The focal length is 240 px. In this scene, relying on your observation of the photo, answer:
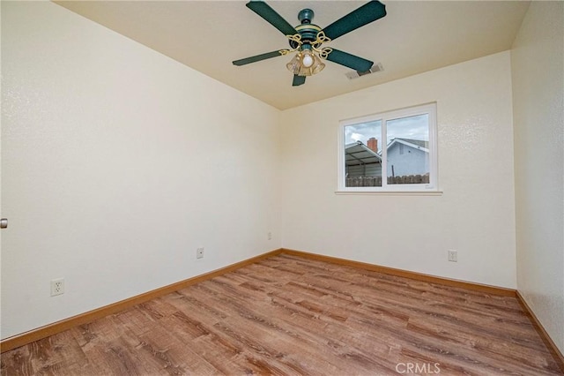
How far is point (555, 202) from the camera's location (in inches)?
56.9

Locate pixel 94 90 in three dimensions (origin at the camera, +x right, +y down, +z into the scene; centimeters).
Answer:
(-155, -81, 196)

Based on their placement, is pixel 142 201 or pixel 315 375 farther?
pixel 142 201

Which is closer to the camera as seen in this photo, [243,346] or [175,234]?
[243,346]

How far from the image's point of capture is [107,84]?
203 cm

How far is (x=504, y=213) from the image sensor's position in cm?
234

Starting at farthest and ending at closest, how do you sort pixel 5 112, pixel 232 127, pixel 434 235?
pixel 232 127
pixel 434 235
pixel 5 112

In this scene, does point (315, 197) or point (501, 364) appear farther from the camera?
point (315, 197)

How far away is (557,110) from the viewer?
141 centimetres

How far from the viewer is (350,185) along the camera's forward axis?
11.2ft

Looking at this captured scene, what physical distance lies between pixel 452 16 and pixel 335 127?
1763mm

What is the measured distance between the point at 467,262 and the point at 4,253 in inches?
154

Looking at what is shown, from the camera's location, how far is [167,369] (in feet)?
4.54

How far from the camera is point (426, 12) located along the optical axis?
72.0 inches

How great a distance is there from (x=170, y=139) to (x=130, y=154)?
43cm

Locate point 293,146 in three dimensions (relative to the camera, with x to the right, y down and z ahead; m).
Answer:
(0.18, -0.68, 3.92)

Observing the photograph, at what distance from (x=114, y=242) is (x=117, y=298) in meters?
0.50

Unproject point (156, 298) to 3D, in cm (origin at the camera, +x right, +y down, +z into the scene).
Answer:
(-122, 108, 230)

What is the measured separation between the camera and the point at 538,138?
1718 mm

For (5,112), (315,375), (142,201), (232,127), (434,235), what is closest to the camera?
(315,375)

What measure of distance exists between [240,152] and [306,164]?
1082 millimetres

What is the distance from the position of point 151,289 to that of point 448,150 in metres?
3.41

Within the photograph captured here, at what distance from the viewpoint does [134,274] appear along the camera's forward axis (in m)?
2.18
